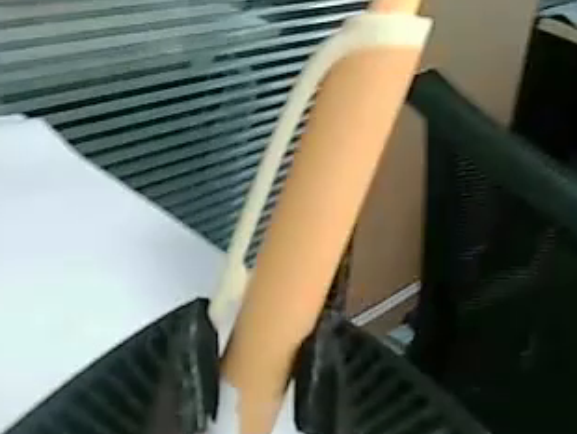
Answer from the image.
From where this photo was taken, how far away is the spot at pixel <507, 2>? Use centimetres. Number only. 135.5
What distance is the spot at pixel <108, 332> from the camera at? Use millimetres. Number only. 571
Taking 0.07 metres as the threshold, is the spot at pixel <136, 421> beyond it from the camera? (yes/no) yes
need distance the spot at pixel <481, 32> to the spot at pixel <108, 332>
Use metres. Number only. 0.956
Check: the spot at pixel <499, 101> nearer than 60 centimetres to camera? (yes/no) no
